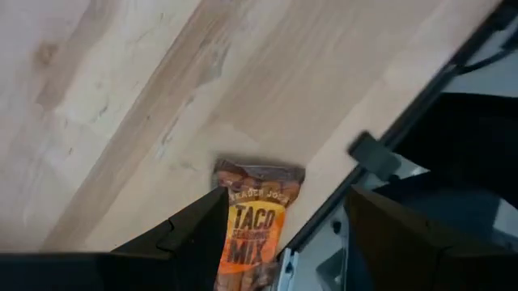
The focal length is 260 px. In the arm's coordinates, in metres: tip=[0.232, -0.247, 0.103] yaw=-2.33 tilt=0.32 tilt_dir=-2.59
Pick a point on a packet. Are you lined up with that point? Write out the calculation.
Packet: at (256, 226)
Spot straight below the gripper: (231, 117)
Offset right in the image ≈ 0.012 m
Offset up in the image ≈ -0.094 m
Image right, in the arm's axes = (cos(yaw), sin(yaw)) = (cos(-2.33), sin(-2.33)) = (-0.688, -0.725)
Image up, in the arm's axes = (-sin(yaw), cos(yaw)) = (0.725, -0.688)
Move = offset right · image right + offset up · image up = 0.012 · (-0.688, -0.725) + (-0.094) · (0.725, -0.688) = (-0.076, 0.056) m
New position = tip + move = (0.232, -0.247) + (-0.076, 0.056) = (0.156, -0.191) m
Length of the move = √((-0.076)² + 0.056²) = 0.094 m
Lined up (within 0.02 m)? 0.094 ≥ 0.02, so no
